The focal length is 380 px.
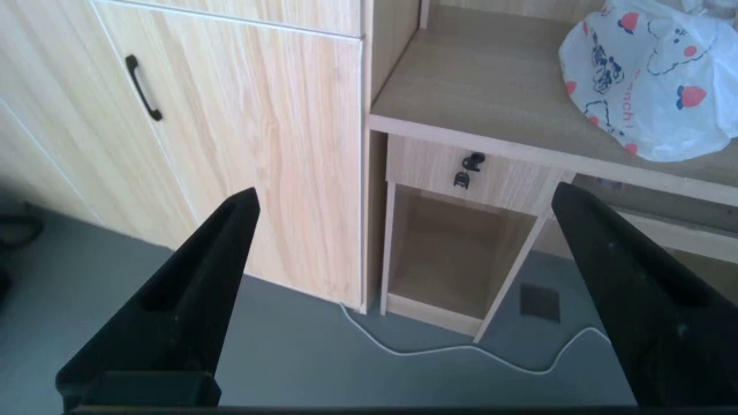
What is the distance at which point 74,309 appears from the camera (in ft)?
3.28

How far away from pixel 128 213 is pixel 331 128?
27.13 inches

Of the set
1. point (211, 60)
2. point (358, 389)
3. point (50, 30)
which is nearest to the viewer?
point (211, 60)

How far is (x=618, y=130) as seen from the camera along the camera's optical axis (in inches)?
18.89

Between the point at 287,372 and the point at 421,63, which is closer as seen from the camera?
the point at 421,63

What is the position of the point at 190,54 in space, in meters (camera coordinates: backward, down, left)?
(-0.551, -0.240, 0.260)

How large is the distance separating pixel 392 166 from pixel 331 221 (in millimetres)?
192

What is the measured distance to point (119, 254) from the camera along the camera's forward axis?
3.608 ft

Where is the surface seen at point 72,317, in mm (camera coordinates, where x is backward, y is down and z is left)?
(-986, 264, 778)

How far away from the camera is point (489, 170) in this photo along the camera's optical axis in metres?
0.56

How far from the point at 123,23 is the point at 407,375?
0.90m

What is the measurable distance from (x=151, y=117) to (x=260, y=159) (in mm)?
196

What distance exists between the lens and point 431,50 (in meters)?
0.65

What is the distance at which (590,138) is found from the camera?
509 mm

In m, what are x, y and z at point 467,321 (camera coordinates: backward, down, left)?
(-0.918, 0.254, -0.245)

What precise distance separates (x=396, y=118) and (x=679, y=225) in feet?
1.43

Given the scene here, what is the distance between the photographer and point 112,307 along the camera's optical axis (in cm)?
100.5

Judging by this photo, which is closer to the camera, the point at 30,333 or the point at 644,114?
the point at 644,114

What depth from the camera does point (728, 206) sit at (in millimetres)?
543

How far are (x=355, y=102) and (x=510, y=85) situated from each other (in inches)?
9.91

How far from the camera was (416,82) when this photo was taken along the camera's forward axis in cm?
58.9

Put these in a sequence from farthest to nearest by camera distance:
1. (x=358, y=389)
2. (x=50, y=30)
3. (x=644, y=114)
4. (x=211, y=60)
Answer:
(x=358, y=389) > (x=50, y=30) > (x=211, y=60) > (x=644, y=114)

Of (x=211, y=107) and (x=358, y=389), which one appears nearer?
(x=211, y=107)
